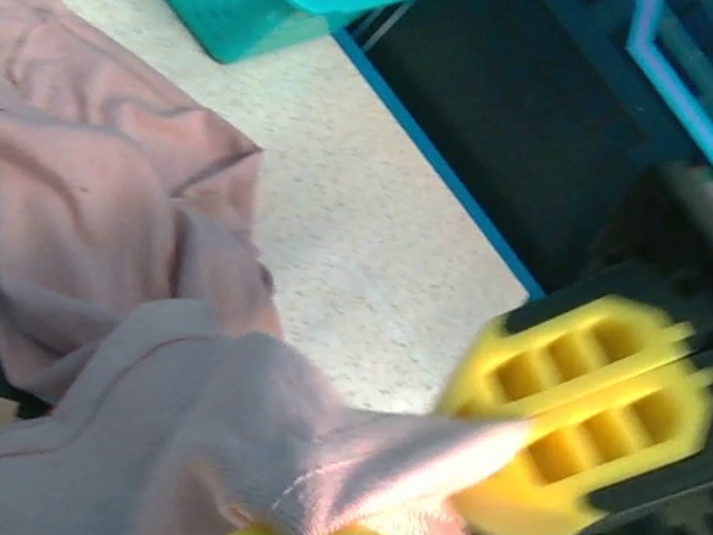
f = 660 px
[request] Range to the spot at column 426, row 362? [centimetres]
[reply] It's roughly 53.9 centimetres from the lens.
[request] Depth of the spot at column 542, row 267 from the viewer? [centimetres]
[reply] Approximately 75.2 centimetres.
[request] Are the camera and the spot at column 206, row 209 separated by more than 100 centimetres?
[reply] no
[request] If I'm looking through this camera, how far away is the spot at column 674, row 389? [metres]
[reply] Around 0.146 metres.
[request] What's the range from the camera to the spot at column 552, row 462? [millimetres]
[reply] Around 150 millimetres.
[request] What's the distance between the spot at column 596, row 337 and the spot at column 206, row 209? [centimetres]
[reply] approx 32.6 centimetres
